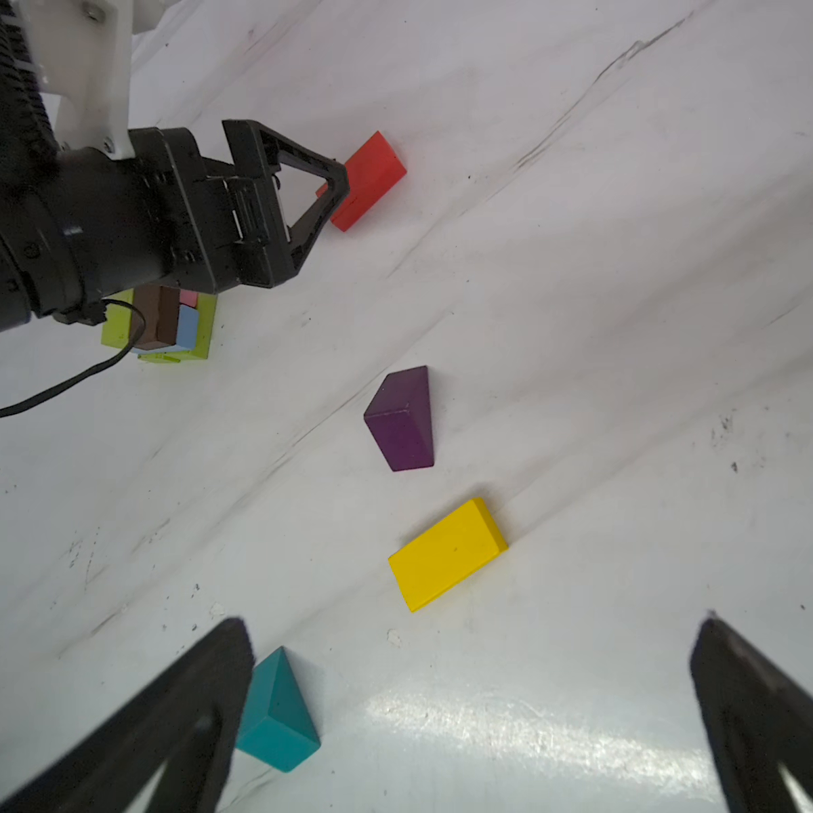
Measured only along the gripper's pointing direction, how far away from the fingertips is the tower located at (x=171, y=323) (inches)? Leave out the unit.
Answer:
9.8
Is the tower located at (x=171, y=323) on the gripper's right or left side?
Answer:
left
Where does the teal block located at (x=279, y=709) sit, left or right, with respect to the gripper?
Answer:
left
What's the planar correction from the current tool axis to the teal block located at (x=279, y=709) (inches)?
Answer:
left 4.1 and down 7.2
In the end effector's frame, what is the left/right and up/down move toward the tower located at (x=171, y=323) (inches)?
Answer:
left 8.2 and down 0.9
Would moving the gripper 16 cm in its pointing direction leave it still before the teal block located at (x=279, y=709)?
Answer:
no
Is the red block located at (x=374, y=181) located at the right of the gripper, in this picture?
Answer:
no
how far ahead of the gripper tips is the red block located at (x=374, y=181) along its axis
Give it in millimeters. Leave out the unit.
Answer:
268
